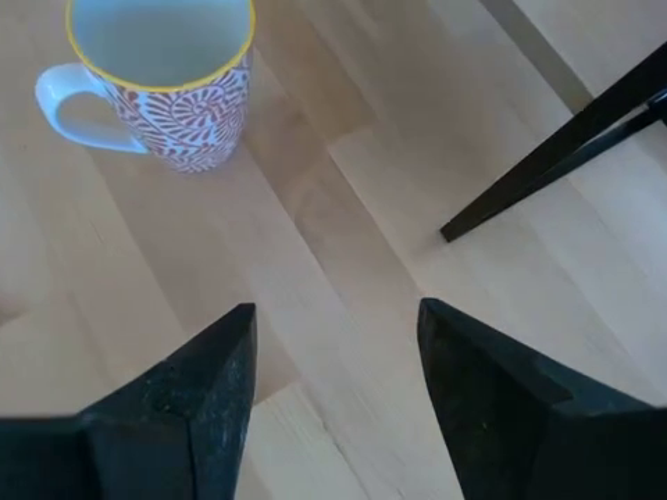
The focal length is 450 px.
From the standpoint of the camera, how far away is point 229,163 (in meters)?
0.298

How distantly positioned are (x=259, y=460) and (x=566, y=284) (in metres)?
0.224

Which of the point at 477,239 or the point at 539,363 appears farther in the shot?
the point at 477,239

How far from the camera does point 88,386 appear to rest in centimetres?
24.3

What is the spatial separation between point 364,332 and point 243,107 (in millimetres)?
149

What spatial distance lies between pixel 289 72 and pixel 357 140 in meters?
0.072

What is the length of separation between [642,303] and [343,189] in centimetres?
21.0

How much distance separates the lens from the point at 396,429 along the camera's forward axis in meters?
0.265

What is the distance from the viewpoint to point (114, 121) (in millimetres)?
293

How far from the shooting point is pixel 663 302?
31.8 cm

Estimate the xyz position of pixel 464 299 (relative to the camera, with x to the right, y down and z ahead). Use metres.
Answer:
(0.082, 0.031, 0.296)

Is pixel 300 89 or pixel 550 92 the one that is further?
pixel 550 92

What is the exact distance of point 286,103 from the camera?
0.318 m

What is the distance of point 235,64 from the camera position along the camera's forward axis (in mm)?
200

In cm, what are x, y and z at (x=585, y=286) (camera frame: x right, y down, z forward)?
(16.5, 2.4, 31.2)

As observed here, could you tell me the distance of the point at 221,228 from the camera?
11.16 inches

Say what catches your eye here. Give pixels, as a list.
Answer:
- white mug [161,77]
